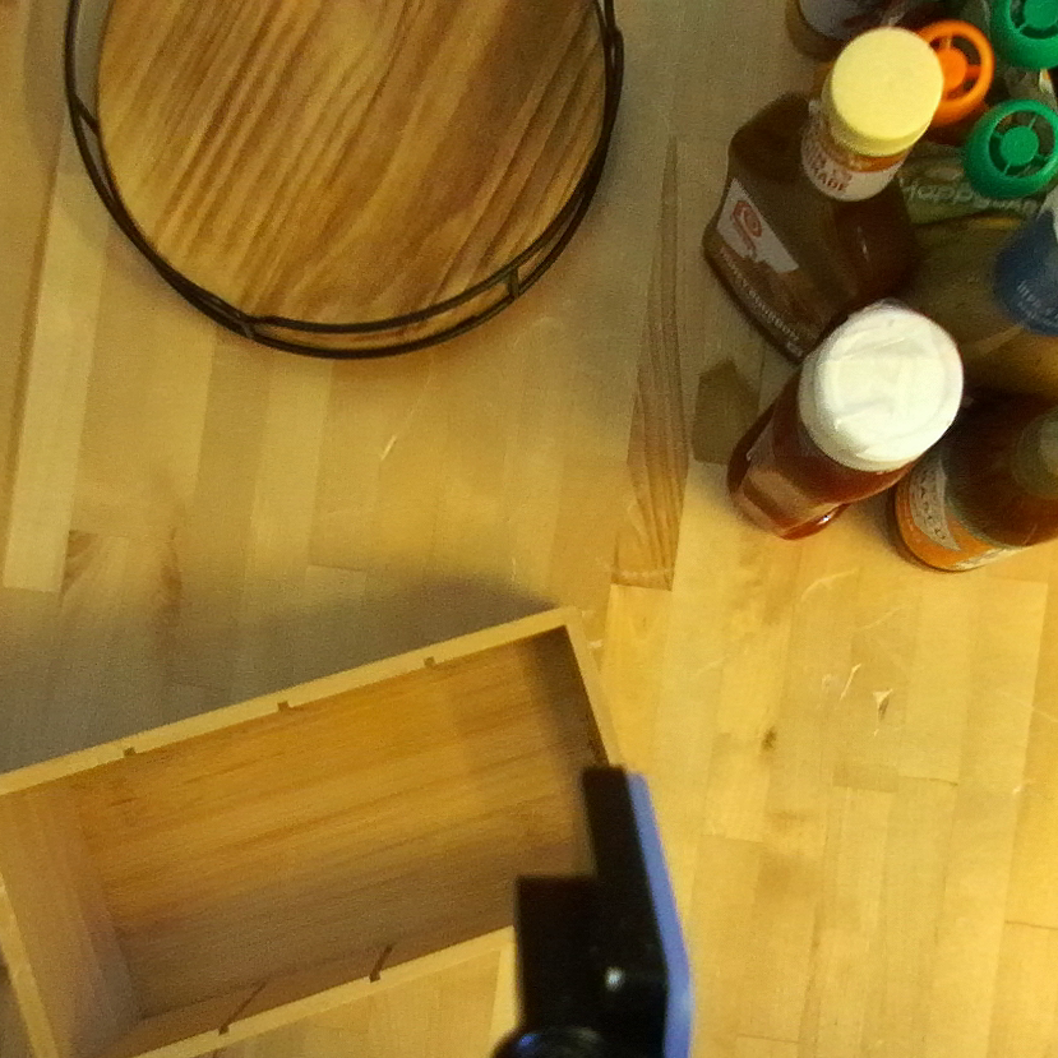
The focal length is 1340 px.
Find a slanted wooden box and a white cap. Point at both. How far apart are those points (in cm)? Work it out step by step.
Slanted wooden box: pixel (244, 863), depth ≈ 61.4 cm
White cap: pixel (882, 370), depth ≈ 46.5 cm
Offset across the image ≈ 31.0 cm
Depth offset = 61.4 − 46.5 = 14.9 cm
Total distance = √(offset across the image² + depth offset²) = √(31.0² + 14.9²) = 34.4 cm
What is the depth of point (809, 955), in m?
0.613
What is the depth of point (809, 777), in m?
0.613
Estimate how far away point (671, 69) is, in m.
0.616
